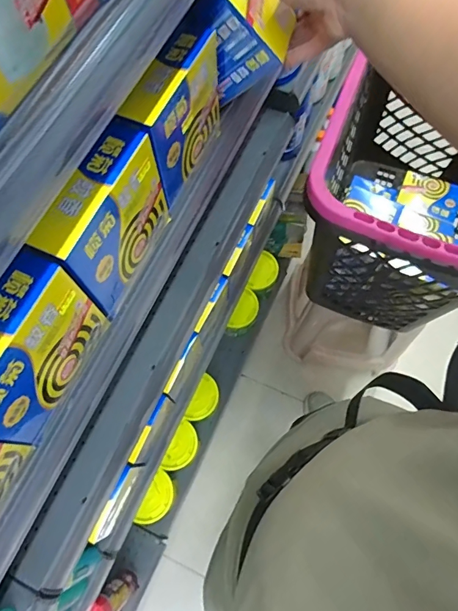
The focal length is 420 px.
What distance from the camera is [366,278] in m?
0.770

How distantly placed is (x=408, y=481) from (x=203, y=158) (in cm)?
39.5

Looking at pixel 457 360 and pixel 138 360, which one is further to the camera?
pixel 138 360

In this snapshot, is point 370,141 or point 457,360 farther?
point 370,141

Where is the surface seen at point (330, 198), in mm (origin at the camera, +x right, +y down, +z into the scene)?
(142, -150, 587)

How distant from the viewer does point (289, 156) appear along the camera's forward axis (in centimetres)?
112.8

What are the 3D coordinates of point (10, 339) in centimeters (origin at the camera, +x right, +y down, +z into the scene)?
(-15.3, 2.4, 29.3)

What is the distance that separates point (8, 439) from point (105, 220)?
196mm

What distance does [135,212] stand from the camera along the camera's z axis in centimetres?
38.8

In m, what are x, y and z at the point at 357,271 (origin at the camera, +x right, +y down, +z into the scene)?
(0.232, -0.061, 0.755)

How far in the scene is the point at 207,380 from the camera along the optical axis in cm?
117.6

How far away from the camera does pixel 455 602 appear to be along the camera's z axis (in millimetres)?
190

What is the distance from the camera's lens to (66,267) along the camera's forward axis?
1.050 feet

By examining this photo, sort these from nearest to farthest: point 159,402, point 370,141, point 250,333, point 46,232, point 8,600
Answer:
1. point 46,232
2. point 8,600
3. point 159,402
4. point 370,141
5. point 250,333

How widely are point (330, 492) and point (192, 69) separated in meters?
0.380

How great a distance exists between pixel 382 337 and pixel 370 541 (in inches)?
50.40

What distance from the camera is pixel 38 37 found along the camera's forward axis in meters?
0.220

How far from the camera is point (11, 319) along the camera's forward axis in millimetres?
297

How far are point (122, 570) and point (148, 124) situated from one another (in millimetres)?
1115

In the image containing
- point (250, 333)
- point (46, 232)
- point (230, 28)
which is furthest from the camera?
point (250, 333)

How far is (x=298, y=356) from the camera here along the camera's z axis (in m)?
1.414

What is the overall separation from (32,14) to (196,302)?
1.957 ft

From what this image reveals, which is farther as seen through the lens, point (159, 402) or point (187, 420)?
point (187, 420)
